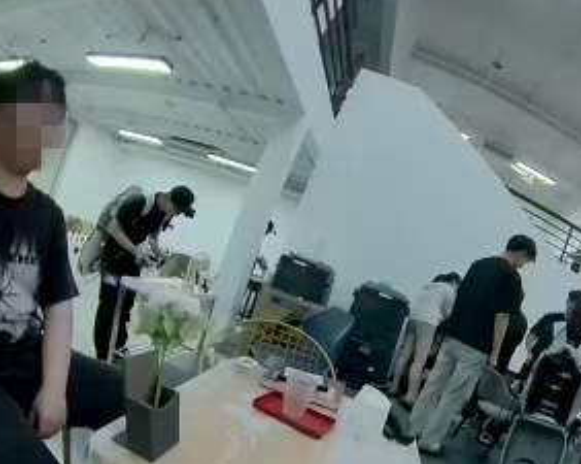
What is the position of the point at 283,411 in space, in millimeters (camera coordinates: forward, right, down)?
(689, -40, 425)

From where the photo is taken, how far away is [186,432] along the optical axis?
1.737 ft

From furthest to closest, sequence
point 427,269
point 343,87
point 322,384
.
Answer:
point 343,87 → point 427,269 → point 322,384

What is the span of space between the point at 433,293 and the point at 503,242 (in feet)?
3.96

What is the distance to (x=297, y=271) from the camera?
3.00 metres

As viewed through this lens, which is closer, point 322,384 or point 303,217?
point 322,384

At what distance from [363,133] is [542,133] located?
3975 millimetres

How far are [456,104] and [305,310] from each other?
5.02m

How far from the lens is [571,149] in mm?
4593

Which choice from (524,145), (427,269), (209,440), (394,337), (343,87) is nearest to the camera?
(209,440)

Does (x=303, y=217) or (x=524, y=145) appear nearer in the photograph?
(x=303, y=217)

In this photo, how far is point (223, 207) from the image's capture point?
18.161ft

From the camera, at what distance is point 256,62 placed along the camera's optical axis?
2988 millimetres

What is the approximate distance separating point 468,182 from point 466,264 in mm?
1010

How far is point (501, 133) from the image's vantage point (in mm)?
5199

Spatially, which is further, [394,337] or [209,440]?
[394,337]

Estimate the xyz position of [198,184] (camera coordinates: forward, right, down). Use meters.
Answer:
(5.734, -1.553, -0.825)

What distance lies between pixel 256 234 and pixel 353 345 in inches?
54.68

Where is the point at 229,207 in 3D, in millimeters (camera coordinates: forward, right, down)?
(5514, -992, -414)

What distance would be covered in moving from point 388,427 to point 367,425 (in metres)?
0.10

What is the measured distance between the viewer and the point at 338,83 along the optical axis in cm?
406.3

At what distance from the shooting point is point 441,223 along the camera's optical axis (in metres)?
3.32

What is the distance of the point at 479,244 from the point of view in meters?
3.19
